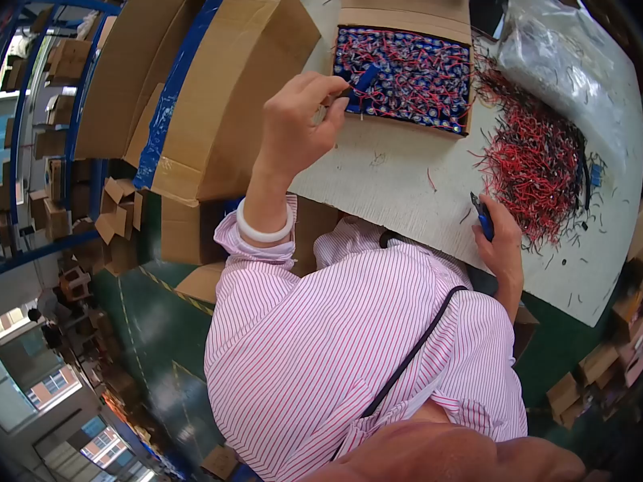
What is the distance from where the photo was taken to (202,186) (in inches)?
12.01

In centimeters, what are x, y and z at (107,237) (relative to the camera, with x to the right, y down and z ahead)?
(-188.5, -3.0, 159.1)

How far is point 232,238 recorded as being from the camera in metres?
0.326

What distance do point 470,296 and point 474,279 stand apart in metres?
0.267

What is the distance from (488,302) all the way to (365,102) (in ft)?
1.045

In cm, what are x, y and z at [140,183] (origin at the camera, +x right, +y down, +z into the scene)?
(-26.7, -8.5, 28.9)

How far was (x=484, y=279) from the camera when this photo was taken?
1.501ft

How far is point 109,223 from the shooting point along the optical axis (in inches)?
60.83

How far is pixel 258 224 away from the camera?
0.285 metres

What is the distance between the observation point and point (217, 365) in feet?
0.602

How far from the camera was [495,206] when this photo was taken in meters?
0.289

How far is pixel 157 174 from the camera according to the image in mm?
287

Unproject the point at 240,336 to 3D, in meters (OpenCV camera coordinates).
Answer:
(-0.073, 0.086, 0.203)

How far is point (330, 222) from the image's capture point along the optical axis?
674 millimetres
